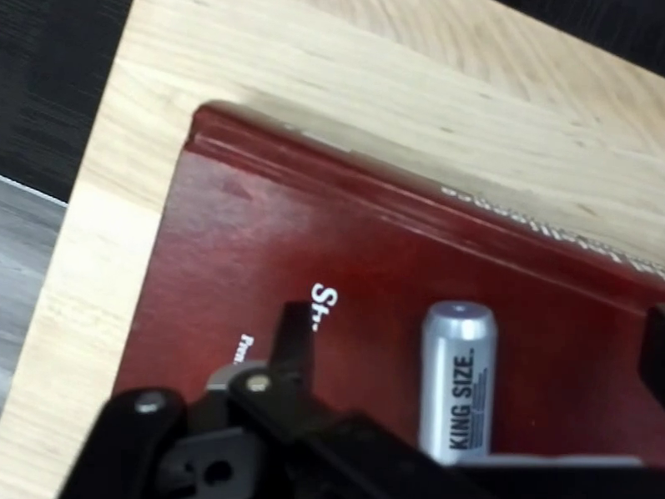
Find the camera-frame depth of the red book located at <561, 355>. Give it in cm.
17.8 centimeters.
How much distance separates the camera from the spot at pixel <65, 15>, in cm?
Looks like 105.9 centimeters.
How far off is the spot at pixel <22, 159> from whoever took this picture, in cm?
It's about 111.4 centimeters away.
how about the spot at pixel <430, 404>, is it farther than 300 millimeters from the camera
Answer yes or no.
No.
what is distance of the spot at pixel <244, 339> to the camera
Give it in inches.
Maybe 7.3 inches.
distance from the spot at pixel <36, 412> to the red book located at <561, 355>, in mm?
~193 millimeters
